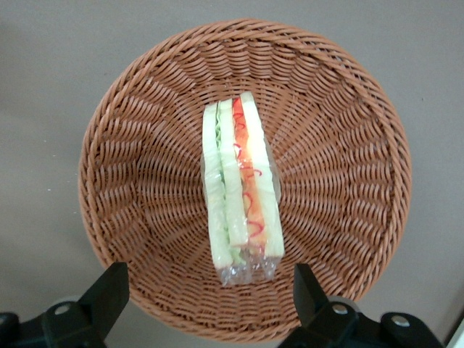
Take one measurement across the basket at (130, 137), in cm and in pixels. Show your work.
Actual size ≈ 28.9 cm
Edges: (96, 253), (392, 104)
Apparent size = sqrt((392 - 96)^2 + (253 - 104)^2) = 331 px
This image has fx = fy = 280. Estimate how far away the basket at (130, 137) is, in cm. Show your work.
Distance from the camera = focal length * actual size / apparent size = 280 * 28.9 / 331 = 24.4 cm
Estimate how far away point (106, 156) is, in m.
0.253
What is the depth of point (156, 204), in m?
0.294
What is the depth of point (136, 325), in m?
0.333
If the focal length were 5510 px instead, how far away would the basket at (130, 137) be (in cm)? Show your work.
Distance from the camera = focal length * actual size / apparent size = 5510 * 28.9 / 331 = 481.1 cm
